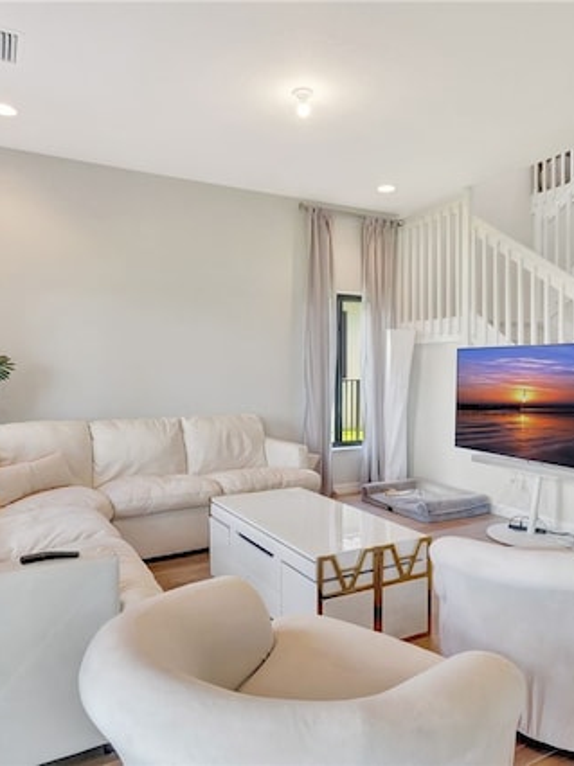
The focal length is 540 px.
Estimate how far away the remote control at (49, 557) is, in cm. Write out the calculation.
Edge pixels: (19, 559), (79, 552)
Physical size parallel to the image plane ≈ 18.9 cm
Apparent size = √((79 - 19)² + (559 - 552)²) = 60 px
Depth = focal length × physical size / apparent size = 540 × 18.9 / 60 = 170.1 cm
